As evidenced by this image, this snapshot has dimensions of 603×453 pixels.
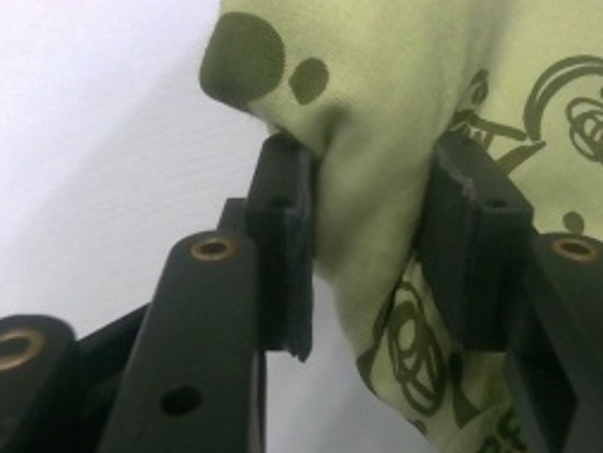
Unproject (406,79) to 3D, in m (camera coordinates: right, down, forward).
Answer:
(0.018, -0.025, 0.088)

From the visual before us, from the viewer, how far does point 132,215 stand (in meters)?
0.20

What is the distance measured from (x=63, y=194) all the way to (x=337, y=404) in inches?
5.13

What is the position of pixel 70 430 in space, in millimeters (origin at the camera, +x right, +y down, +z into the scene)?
(-27, 24, 63)

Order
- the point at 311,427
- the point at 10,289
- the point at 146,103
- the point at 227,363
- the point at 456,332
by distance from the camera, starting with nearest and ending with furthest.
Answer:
the point at 227,363 → the point at 456,332 → the point at 311,427 → the point at 10,289 → the point at 146,103

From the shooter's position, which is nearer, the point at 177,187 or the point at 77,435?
the point at 77,435

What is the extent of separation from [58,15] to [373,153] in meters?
0.21

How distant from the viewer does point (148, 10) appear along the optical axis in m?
0.24

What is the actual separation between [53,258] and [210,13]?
0.12m

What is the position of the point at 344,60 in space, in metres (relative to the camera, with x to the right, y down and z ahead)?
(0.007, -0.028, 0.088)

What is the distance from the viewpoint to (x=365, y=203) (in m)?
0.09

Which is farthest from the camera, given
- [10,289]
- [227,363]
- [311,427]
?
[10,289]

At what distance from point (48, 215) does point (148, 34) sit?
0.296 ft

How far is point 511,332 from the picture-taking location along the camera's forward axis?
82 millimetres

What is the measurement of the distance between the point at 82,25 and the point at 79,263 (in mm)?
112

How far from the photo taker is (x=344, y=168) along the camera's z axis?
0.09 meters

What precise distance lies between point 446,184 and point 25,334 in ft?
0.22

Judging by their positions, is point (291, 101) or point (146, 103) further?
point (146, 103)

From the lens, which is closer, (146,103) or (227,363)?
(227,363)

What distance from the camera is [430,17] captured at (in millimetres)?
92

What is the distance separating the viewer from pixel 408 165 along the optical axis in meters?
0.09

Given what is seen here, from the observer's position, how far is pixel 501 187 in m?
0.08

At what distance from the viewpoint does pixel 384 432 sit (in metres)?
0.17
